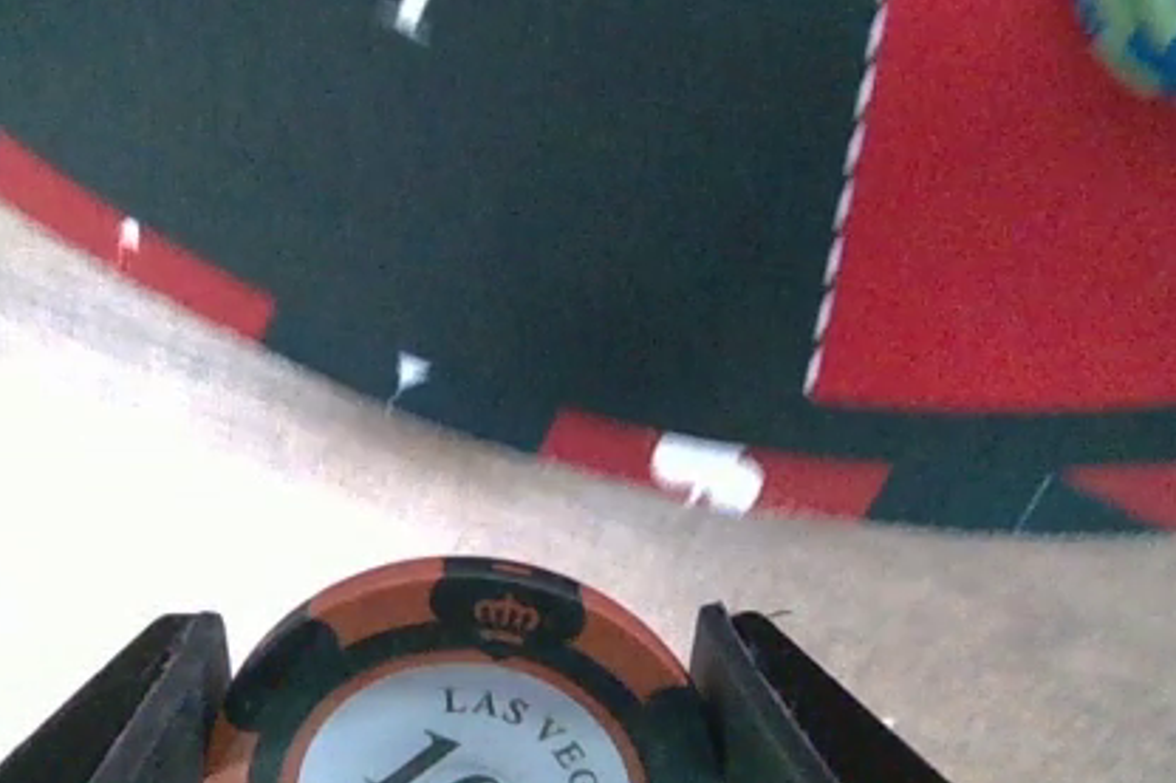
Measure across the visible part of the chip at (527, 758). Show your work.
Real size: about 3.0 cm
Endpoints: (210, 758), (716, 758)
Size in the image = 716 - 210 = 506 px
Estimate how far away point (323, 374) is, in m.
0.151
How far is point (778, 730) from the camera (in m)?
0.069
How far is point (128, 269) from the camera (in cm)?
15.0
